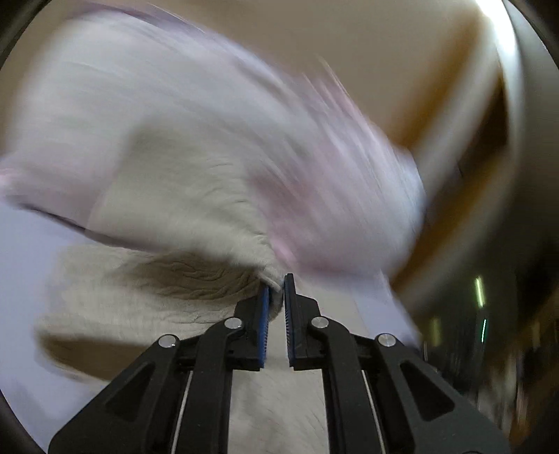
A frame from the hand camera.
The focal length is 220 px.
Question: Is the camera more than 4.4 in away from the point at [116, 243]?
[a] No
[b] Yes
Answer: [b] Yes

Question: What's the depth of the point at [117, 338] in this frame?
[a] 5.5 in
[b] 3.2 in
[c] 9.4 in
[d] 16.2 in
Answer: [a] 5.5 in

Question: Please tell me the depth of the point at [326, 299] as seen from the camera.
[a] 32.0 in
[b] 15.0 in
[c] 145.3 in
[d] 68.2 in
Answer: [b] 15.0 in

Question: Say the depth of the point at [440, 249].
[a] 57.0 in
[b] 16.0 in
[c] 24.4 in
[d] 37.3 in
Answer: [a] 57.0 in

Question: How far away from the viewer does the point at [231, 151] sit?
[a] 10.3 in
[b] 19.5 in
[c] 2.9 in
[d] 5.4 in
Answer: [a] 10.3 in

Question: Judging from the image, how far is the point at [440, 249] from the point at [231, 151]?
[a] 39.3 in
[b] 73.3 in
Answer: [b] 73.3 in

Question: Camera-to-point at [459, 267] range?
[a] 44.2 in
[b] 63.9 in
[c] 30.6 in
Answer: [b] 63.9 in

